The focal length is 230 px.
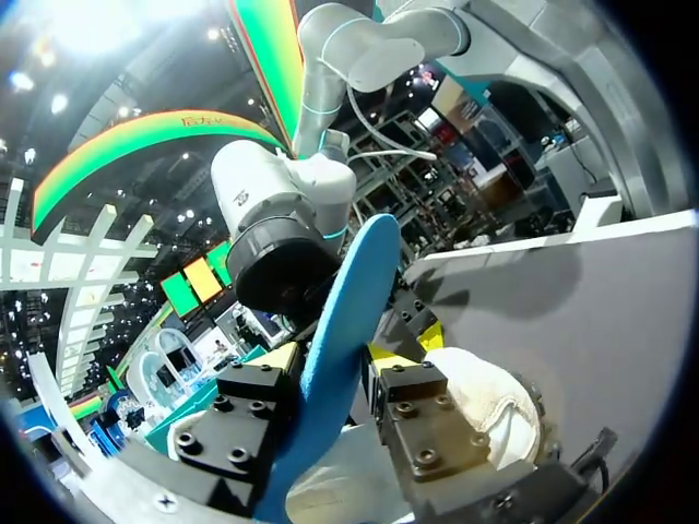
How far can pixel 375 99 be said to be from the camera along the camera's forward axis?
17.202 ft

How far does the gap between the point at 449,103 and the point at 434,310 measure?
567.4 cm

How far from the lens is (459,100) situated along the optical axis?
12.411 ft

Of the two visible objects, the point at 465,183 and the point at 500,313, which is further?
the point at 465,183

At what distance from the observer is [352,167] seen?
2.311 meters

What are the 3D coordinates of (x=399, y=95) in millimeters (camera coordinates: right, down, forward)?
(1612, -4568, 5064)

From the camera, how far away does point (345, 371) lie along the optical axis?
0.099m

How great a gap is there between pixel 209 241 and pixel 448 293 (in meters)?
7.808

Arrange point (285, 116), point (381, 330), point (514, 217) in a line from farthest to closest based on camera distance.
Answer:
point (285, 116)
point (514, 217)
point (381, 330)

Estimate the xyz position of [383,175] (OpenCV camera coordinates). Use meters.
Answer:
(0.446, -0.887, 2.263)

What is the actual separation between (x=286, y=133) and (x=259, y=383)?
20.325 ft

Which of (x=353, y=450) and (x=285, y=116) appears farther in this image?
(x=285, y=116)

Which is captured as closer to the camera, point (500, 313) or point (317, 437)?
point (317, 437)

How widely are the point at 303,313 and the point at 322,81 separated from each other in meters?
0.422

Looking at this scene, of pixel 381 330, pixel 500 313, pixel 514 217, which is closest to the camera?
pixel 500 313

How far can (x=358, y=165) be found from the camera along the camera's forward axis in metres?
2.302

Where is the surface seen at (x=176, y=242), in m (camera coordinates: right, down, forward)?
(-5.056, -0.544, 5.802)

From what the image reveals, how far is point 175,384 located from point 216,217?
5.013 metres

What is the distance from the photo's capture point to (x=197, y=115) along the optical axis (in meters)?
3.335

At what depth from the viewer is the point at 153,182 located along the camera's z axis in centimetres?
376.5

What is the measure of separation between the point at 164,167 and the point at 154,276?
4.125 meters

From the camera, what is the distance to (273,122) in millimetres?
5065

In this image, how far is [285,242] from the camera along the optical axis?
0.137m
